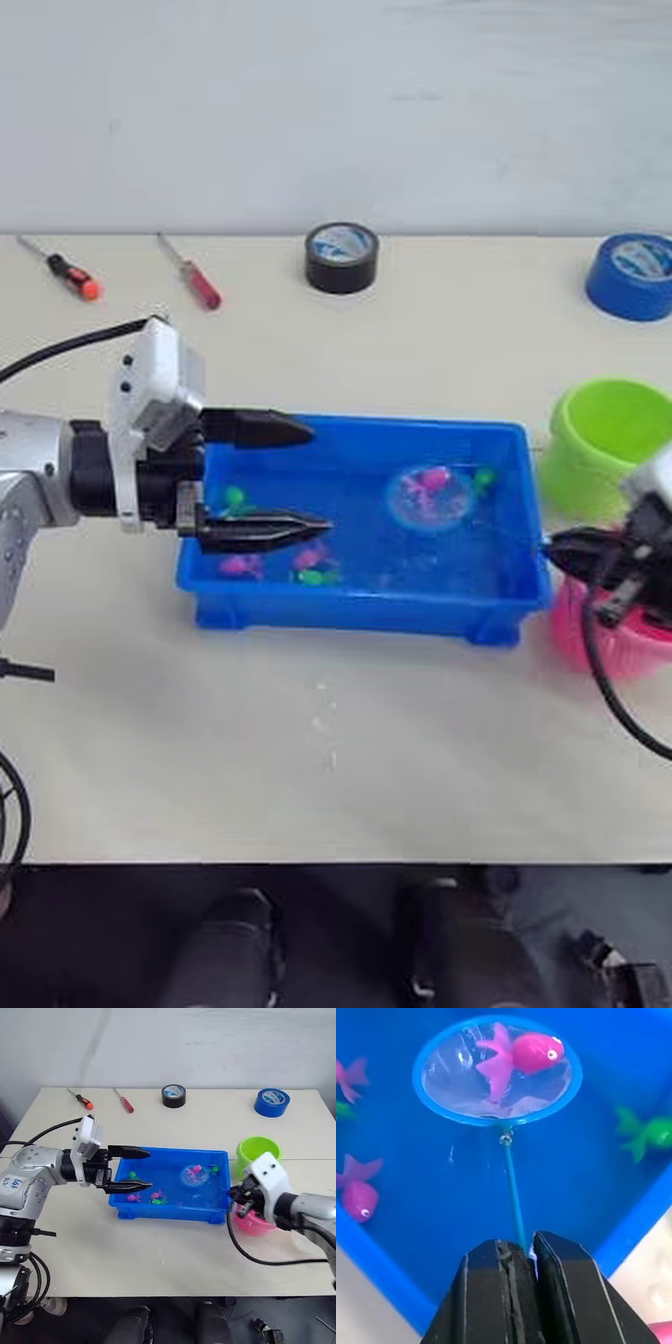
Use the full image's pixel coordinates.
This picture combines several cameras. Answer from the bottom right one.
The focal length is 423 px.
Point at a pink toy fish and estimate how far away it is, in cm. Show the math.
Location: (520, 1051)
Edges: (495, 1023), (528, 1074)
Size in pixels = sqrt((528 - 495)^2 + (1074 - 1023)^2) = 61 px
Real size ≈ 2.8 cm
Distance = focal length * real size / size in pixels = 423 * 2.8 / 61 = 19.4 cm
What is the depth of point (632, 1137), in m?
0.242
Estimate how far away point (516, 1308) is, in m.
0.066
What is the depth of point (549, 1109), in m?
0.185
